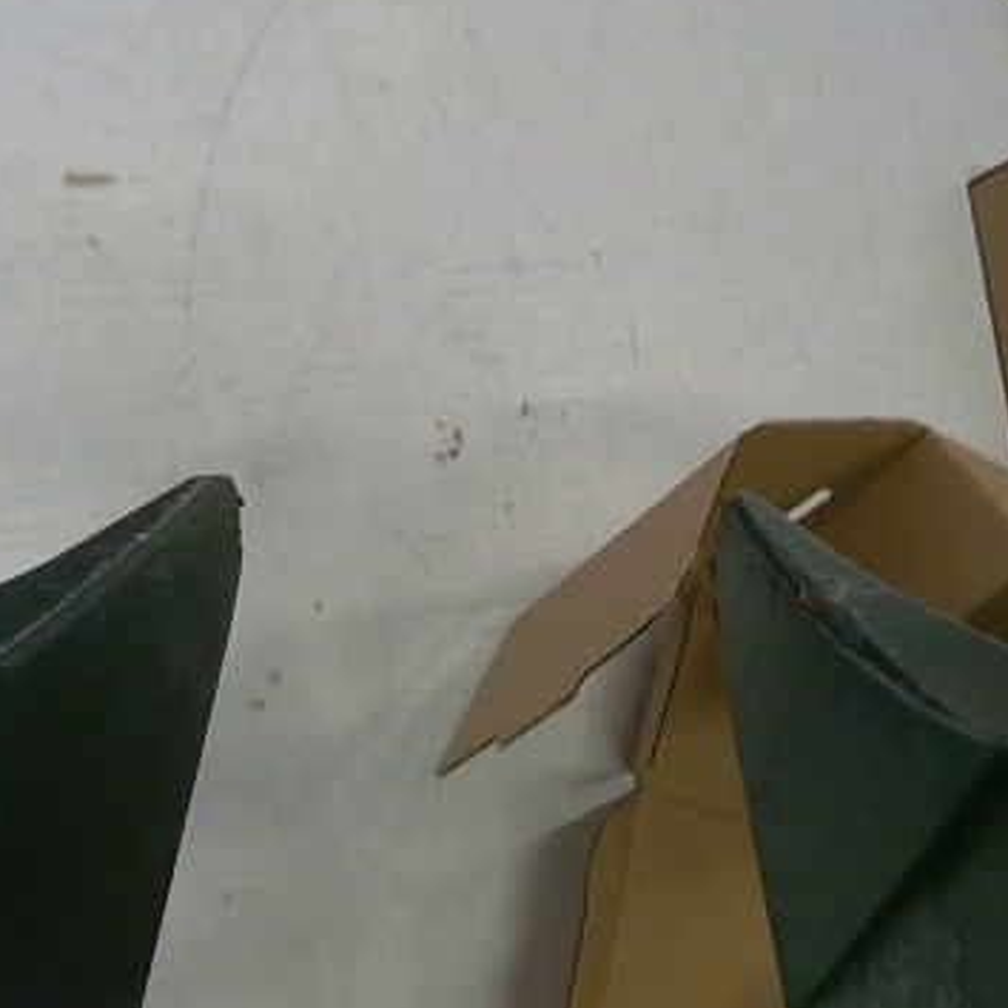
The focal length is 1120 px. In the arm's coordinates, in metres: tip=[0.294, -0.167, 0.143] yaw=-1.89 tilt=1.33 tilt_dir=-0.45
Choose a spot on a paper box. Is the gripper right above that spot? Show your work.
Paper box: pixel (676, 955)
Going straight down, the gripper lands at: (230, 656)
Offset right in the image ≈ 0.119 m
Offset up in the image ≈ -0.063 m
Image right, in the arm's axes = (cos(yaw), sin(yaw)) = (cos(-1.89), sin(-1.89)) = (-0.314, -0.949)
Image up, in the arm's axes = (-sin(yaw), cos(yaw)) = (0.949, -0.314)
Move = offset right × image right + offset up × image up = 0.119 × (-0.314, -0.949) + (-0.063) × (0.949, -0.314) = (-0.097, -0.093) m
New position = tip + move = (0.294, -0.167) + (-0.097, -0.093) = (0.197, -0.260) m
Distance to move = √((-0.097)² + (-0.093)²) = 0.134 m
Lined up (within 0.02 m)? 0.134 ≥ 0.02, so no
